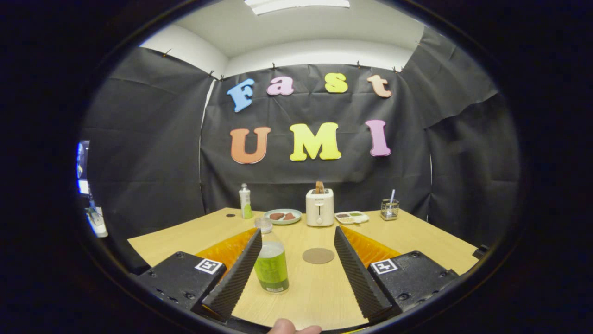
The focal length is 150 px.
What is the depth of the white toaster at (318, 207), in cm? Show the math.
True span ≈ 12.0 cm
Edges: (305, 207), (333, 207)
Apparent span = 333 − 305 = 28 px
Depth = focal length × true span / apparent span = 150 × 12.0 / 28 = 64.3 cm
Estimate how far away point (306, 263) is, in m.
0.323
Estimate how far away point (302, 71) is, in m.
0.980
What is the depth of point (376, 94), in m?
0.907
